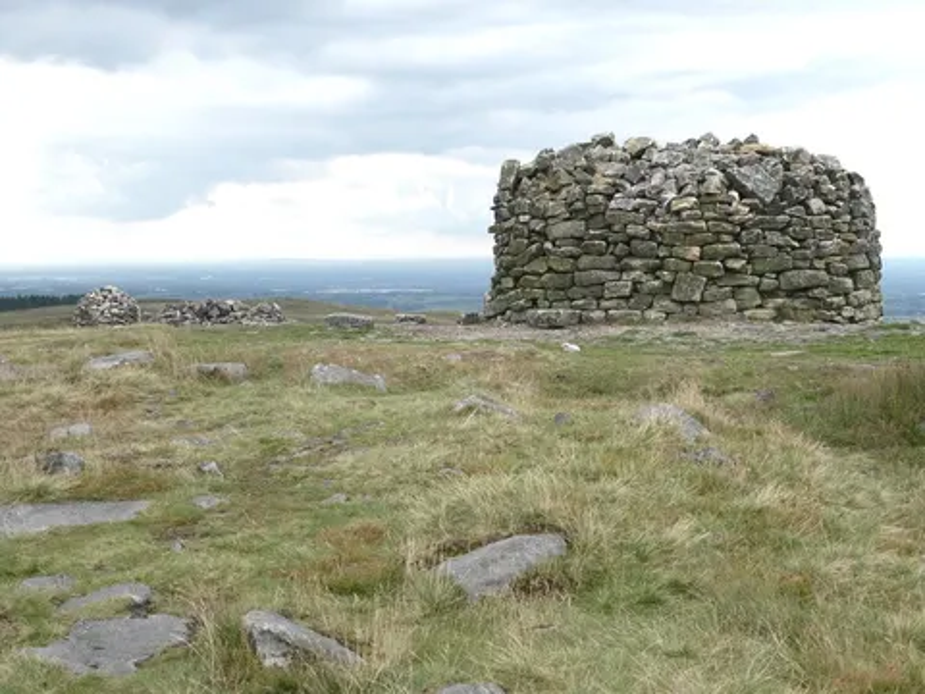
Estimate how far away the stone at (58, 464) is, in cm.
1030.0
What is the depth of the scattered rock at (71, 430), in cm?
1170.0
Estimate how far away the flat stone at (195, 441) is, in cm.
1060.0
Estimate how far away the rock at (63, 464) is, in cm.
1030.0
